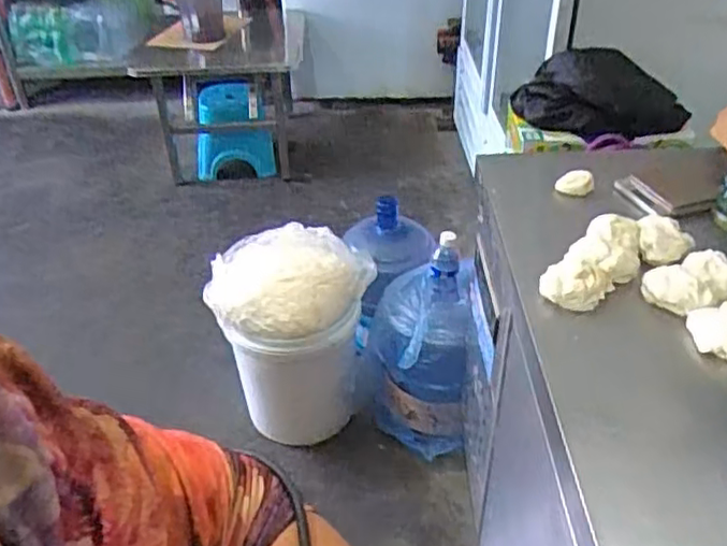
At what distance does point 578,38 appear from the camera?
1.77 metres

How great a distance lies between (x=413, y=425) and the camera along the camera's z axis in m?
1.62

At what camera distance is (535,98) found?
4.893 feet

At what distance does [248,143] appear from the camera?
2.47 meters

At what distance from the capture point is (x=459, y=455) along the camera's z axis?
5.329 ft

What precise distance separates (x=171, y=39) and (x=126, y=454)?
2.38 meters

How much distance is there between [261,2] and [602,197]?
1881 mm

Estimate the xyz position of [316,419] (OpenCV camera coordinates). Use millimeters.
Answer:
(-108, 334, 1576)

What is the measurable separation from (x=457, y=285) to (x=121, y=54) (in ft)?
6.09

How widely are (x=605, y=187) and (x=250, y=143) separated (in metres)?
1.69

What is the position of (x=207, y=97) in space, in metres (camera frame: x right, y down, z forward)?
(-0.544, -0.613, 2.413)

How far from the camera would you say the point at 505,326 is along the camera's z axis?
103.6 centimetres

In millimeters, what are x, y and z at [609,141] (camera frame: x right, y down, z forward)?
(449, -240, 1264)

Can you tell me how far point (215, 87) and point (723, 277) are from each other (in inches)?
75.15

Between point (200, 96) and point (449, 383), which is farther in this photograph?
point (200, 96)

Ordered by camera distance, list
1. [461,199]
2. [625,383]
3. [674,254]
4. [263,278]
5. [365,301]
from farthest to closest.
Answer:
[461,199], [365,301], [263,278], [674,254], [625,383]

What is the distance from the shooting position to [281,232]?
1.56 meters

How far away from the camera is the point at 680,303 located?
0.80m

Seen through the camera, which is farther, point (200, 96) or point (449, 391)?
point (200, 96)

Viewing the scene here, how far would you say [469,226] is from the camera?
2.36 meters

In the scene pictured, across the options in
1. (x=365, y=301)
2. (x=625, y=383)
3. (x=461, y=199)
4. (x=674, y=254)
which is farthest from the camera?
(x=461, y=199)

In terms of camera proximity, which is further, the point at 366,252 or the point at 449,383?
the point at 366,252

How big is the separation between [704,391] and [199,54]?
6.474 ft
